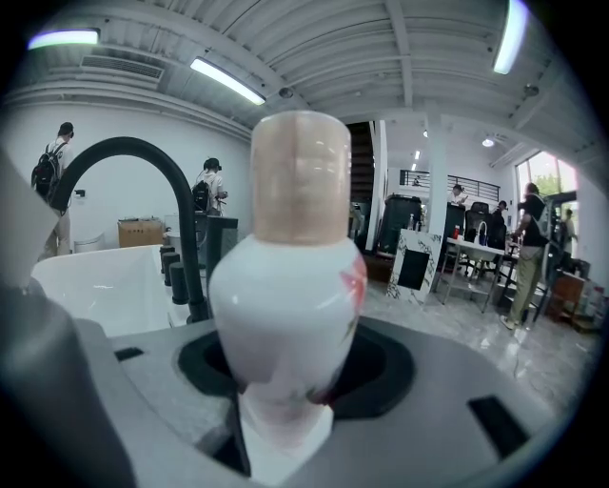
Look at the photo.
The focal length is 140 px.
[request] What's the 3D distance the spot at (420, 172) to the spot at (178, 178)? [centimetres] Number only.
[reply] 891.2
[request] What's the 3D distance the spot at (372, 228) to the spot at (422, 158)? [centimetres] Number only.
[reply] 656.9
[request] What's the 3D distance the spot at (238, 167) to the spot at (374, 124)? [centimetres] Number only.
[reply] 305.2
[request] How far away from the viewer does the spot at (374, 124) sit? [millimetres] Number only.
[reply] 2245
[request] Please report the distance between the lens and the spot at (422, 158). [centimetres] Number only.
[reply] 506.5
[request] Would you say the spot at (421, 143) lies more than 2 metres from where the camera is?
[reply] Yes
